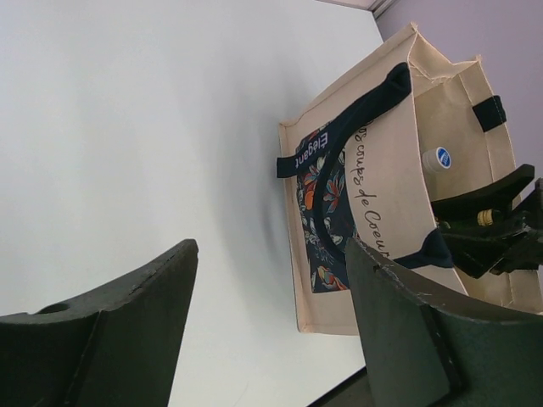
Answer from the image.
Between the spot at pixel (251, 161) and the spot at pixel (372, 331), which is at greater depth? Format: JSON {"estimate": "spot at pixel (251, 161)"}
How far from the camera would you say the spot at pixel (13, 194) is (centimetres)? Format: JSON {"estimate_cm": 34.8}
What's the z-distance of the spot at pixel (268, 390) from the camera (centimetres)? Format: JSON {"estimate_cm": 43.4}
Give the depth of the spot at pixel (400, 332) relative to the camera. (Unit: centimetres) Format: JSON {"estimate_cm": 8.7}
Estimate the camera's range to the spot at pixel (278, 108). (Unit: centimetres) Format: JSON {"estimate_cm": 57.0}
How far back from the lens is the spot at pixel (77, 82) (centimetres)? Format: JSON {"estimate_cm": 41.1}
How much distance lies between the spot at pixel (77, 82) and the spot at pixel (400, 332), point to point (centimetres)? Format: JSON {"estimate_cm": 46.8}
